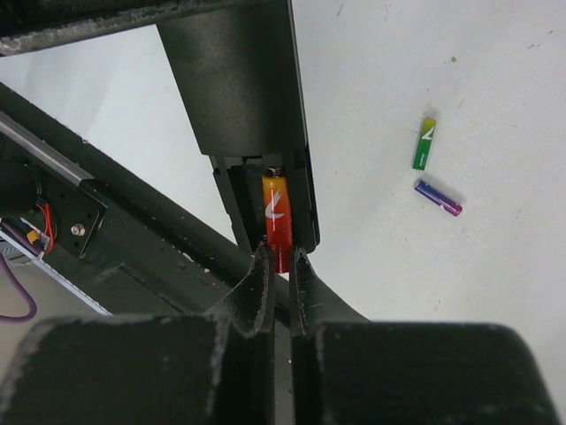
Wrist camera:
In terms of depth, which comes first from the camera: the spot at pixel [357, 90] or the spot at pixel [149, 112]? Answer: the spot at pixel [357, 90]
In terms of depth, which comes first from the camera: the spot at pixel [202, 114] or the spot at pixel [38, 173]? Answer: the spot at pixel [202, 114]
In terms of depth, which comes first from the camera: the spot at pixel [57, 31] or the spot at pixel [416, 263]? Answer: the spot at pixel [57, 31]
